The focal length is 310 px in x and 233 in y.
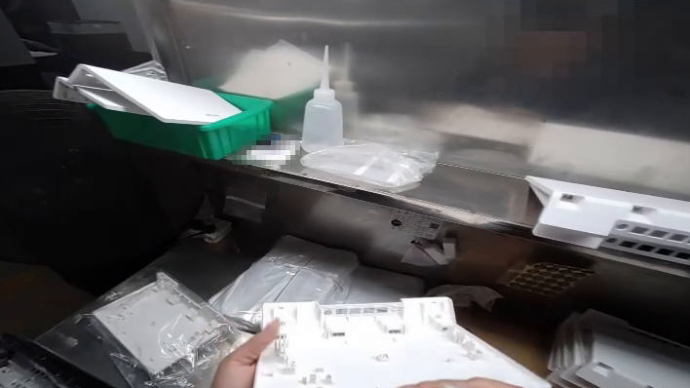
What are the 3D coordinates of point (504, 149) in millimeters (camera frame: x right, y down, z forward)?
(225, -79, 474)

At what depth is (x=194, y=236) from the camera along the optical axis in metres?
0.80

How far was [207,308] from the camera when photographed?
1.797 feet

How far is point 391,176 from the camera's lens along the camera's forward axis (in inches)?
17.77

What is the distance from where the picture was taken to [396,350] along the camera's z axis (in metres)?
0.27

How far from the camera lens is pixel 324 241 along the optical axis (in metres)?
0.82

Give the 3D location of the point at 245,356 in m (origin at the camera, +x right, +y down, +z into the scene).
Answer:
(-0.086, 0.183, 0.228)

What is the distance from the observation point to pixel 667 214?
32.5 cm

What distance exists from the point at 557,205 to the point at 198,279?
2.811ft

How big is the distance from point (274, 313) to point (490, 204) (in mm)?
358

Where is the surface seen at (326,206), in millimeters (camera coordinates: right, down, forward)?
(-58, 52, 894)

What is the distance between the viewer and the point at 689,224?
1.046ft

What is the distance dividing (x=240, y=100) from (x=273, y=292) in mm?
495

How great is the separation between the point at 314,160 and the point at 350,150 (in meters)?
0.07

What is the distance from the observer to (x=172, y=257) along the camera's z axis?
789 millimetres

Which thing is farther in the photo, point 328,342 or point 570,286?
point 570,286

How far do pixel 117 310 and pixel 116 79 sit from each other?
55.0 centimetres

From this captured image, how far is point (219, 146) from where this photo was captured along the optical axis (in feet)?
1.57

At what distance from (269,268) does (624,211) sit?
605mm
